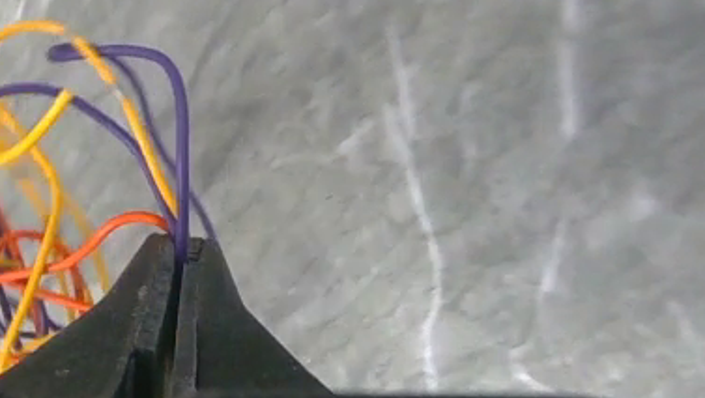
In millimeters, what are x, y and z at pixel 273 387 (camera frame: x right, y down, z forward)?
(-8, 18, 80)

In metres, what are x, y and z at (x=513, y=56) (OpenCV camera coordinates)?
(0.043, -0.040, 0.233)

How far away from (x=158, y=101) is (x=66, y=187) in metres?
0.046

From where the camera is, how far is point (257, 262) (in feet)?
0.841

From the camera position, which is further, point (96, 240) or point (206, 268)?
point (96, 240)

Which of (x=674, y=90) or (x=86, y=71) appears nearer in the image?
(x=674, y=90)

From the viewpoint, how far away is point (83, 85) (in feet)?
0.855

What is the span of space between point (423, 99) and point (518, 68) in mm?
27

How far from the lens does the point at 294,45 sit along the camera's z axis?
0.802 ft

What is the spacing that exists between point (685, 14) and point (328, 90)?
9.6cm

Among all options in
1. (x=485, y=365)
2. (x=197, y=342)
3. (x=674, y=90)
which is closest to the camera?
(x=197, y=342)

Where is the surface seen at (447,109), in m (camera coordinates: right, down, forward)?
(0.026, -0.026, 0.238)

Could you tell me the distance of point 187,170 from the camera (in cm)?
25.7

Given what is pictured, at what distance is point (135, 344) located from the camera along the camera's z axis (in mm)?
90

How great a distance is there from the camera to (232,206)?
0.256 metres

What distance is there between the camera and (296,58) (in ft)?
0.803

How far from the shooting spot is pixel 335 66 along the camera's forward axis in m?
0.243

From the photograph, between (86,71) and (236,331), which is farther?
(86,71)

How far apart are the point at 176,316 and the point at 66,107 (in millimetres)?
181

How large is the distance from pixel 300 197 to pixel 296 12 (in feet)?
0.184

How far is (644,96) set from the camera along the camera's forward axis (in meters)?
0.228

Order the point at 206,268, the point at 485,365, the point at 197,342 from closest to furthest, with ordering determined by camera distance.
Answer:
1. the point at 197,342
2. the point at 206,268
3. the point at 485,365

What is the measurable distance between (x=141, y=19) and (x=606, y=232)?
152mm
